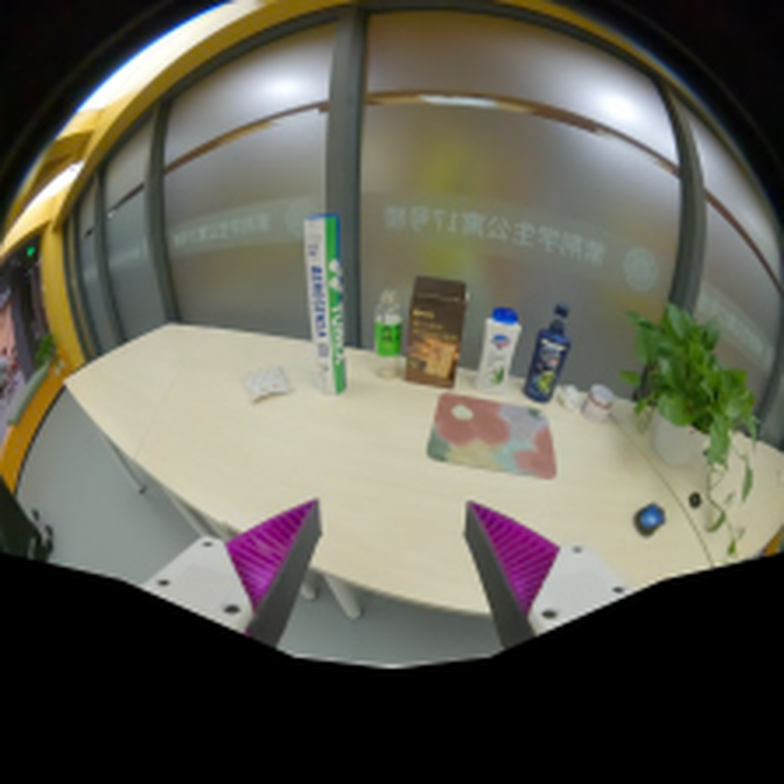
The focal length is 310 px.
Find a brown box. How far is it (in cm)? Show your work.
Pixel: (435, 330)
Edges: (411, 330), (460, 334)
Span in pixels = sqrt((460 - 411)**2 + (334 - 330)**2) = 49 px
Physical span ~ 10.5 cm
Depth = focal length * physical span / span in pixels = 310 * 10.5 / 49 = 66.4 cm
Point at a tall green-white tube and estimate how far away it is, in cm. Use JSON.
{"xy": [330, 302], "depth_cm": 56.2}
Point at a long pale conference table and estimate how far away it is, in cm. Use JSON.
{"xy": [246, 428], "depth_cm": 59.0}
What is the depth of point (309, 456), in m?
0.54
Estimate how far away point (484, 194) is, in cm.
61.8
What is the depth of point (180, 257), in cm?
96.2
